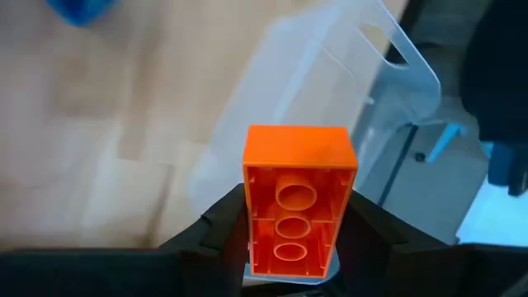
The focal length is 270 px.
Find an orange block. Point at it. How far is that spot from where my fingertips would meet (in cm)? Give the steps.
Where the fingertips would meet: at (290, 197), depth ≈ 11.0 cm
Orange block: at (299, 157), depth ≈ 7.7 cm
Forward = object depth - fingertip depth = 7.7 - 11.0 = -3.3 cm
Right of the fingertips ≈ 0.0 cm
Down from the fingertips ≈ -1.7 cm
Distance = sqrt(forward^2 + right^2 + down^2) = sqrt((-3.3)^2 + 0.0^2 + (-1.7)^2) = 3.7 cm
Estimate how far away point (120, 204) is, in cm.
21.0
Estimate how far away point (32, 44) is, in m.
0.15
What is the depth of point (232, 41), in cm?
20.5
